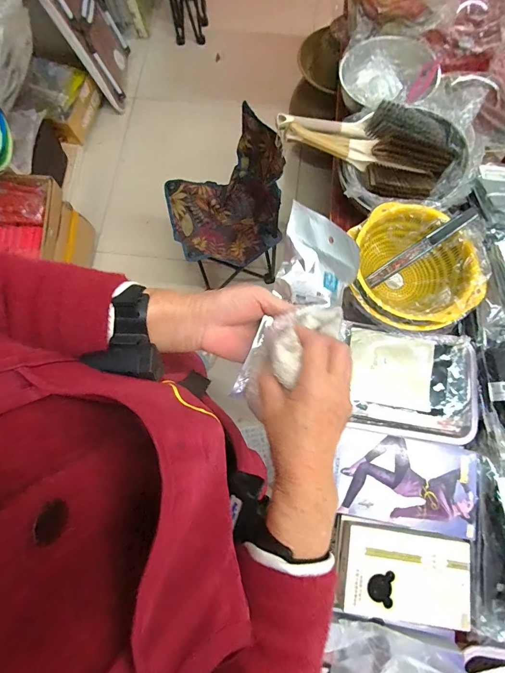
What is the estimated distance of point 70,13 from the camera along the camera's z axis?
1.246 m

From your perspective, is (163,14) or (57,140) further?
(163,14)

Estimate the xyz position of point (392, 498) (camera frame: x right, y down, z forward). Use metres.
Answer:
(0.255, 0.295, 0.626)

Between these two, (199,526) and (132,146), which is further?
(132,146)

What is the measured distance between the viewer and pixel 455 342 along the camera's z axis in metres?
0.724

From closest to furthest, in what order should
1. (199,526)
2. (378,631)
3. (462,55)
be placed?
(199,526)
(378,631)
(462,55)

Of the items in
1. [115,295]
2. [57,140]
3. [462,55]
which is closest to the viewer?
[115,295]

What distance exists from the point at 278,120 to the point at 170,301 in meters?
0.677

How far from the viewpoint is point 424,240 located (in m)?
0.746

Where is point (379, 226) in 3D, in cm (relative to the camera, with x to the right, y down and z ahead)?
(28.7, -24.9, 77.7)

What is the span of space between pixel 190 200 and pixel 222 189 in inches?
4.51

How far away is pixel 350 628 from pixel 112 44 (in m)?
2.177

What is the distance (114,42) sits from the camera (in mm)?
1532

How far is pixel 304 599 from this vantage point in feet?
0.844

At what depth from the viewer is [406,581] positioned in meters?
0.596

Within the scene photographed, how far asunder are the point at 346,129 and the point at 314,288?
25.65 inches

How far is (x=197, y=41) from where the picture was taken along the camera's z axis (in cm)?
174.5

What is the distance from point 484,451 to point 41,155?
190.8 centimetres

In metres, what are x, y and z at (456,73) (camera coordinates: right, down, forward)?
(0.567, -0.730, 0.956)

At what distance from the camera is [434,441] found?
2.217 ft

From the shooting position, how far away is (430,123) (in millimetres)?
834

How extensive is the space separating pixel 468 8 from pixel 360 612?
64.25 inches
